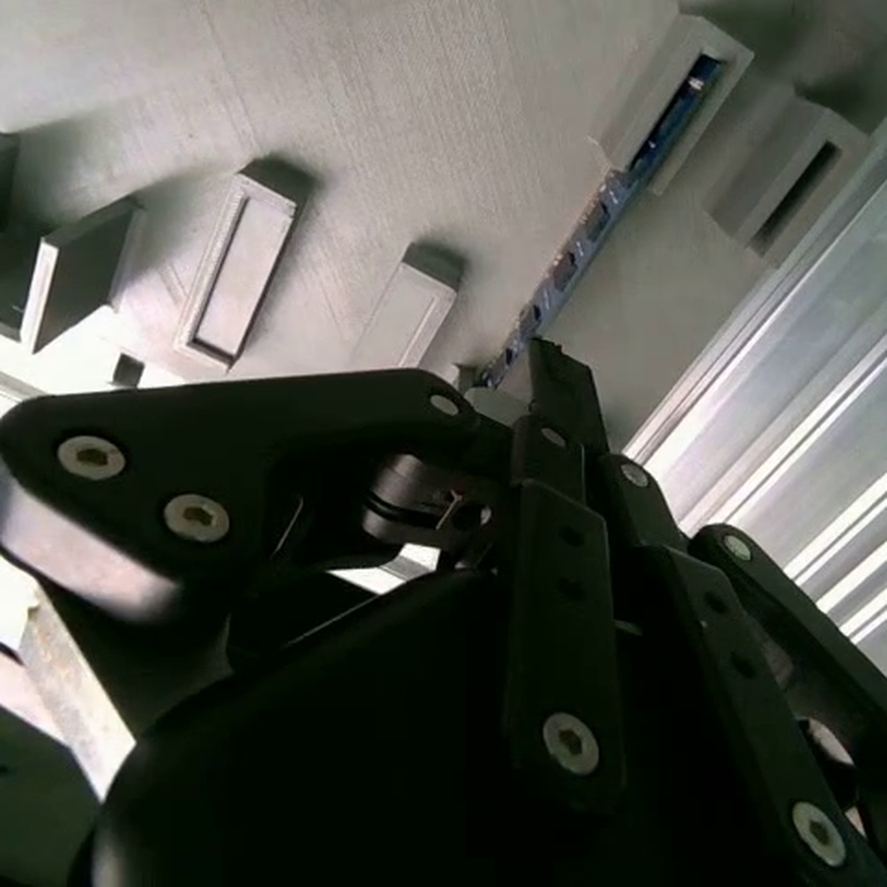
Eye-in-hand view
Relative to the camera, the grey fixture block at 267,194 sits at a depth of 18.7 cm.
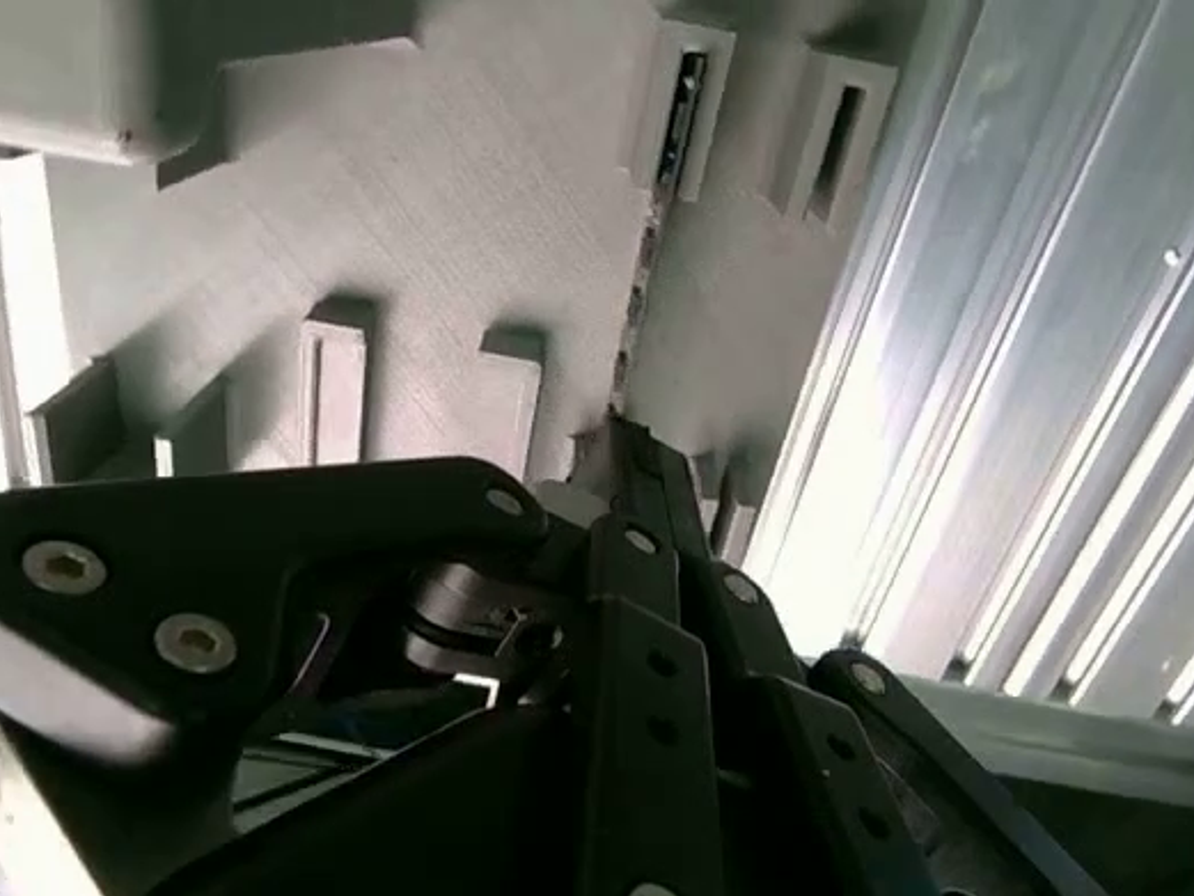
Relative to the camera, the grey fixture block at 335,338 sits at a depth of 24.0 cm.
